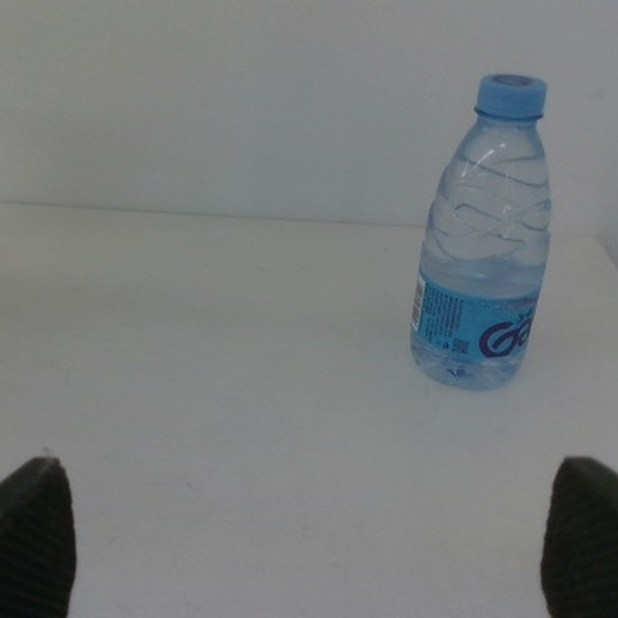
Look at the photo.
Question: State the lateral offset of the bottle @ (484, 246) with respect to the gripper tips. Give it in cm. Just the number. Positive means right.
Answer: 9.9

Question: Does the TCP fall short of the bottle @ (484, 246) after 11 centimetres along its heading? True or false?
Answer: True

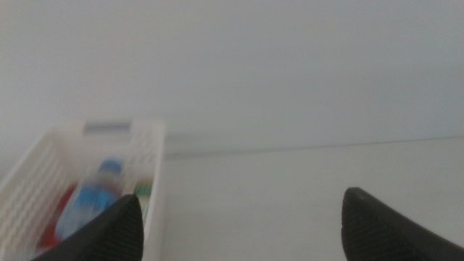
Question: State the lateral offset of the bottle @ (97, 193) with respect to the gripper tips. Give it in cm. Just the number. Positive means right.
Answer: -18.8

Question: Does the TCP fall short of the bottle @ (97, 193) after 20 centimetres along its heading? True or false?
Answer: True

